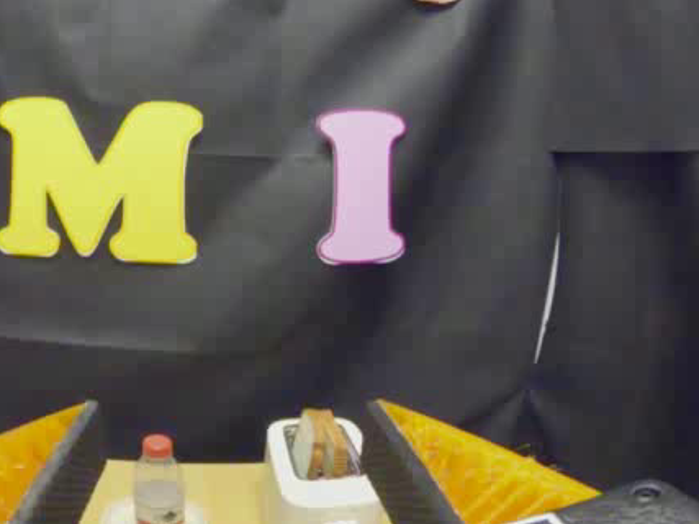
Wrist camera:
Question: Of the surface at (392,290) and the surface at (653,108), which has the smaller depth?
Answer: The surface at (653,108).

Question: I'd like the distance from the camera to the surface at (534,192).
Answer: 100.3 cm.

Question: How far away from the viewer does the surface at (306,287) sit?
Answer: 93.6 cm.

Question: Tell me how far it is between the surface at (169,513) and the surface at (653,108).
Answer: 99.2 cm.

